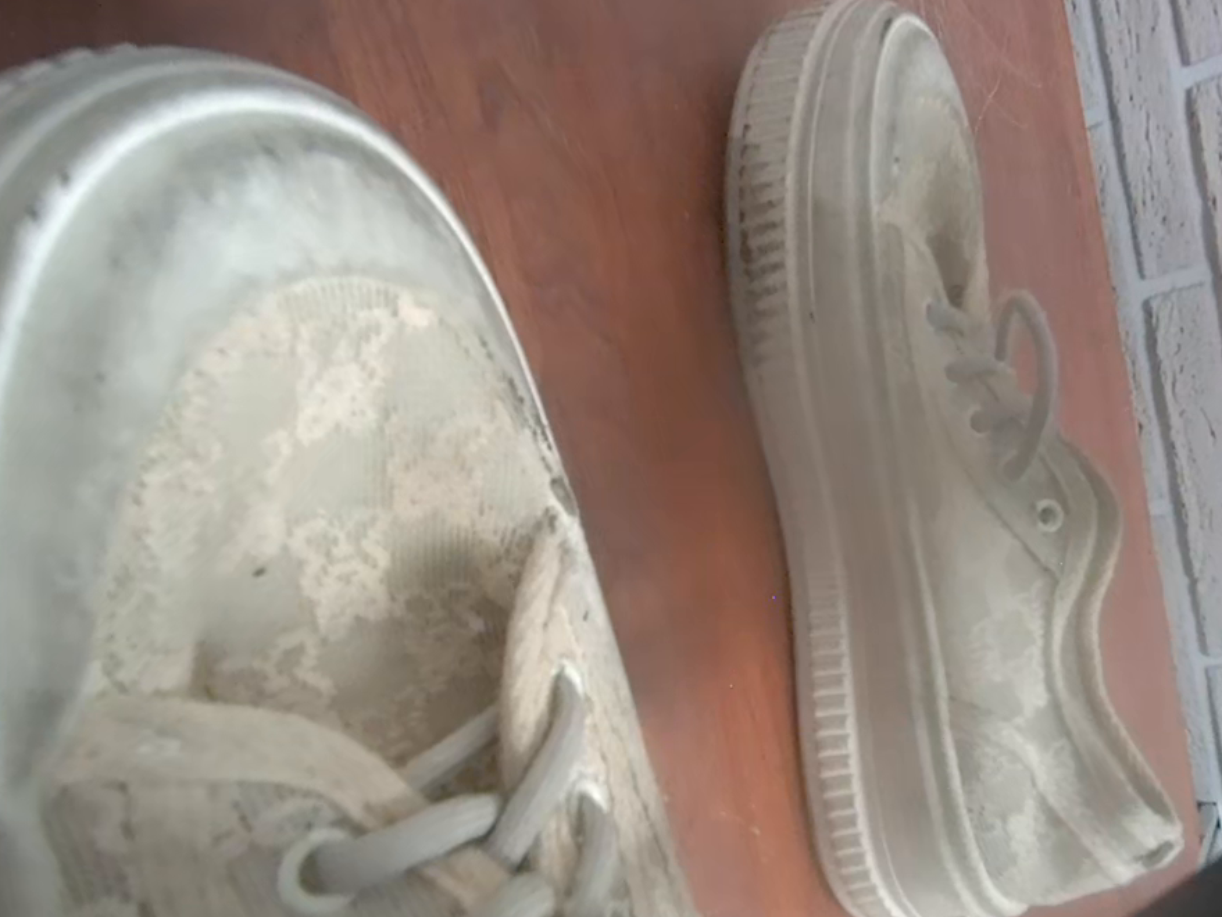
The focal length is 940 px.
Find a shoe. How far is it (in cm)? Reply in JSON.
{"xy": [990, 806], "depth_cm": 23.9}
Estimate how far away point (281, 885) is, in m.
0.099
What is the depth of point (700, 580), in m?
0.234
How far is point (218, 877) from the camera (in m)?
0.095
